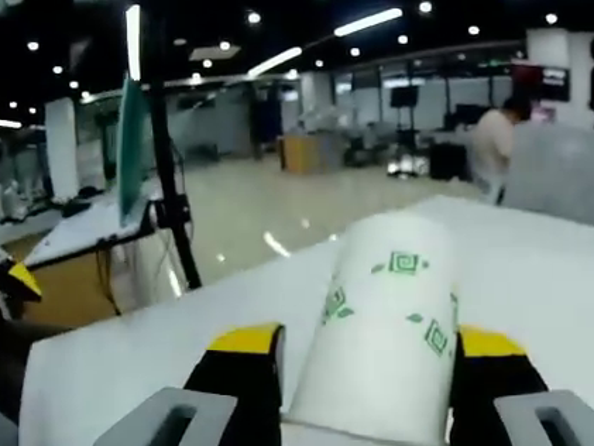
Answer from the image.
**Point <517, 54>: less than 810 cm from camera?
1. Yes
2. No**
1

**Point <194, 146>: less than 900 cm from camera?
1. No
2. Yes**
2

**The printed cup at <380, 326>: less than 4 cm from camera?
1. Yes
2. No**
2

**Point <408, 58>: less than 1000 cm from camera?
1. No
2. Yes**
2

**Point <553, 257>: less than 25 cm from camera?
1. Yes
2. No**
2

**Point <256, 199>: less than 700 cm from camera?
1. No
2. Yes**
2

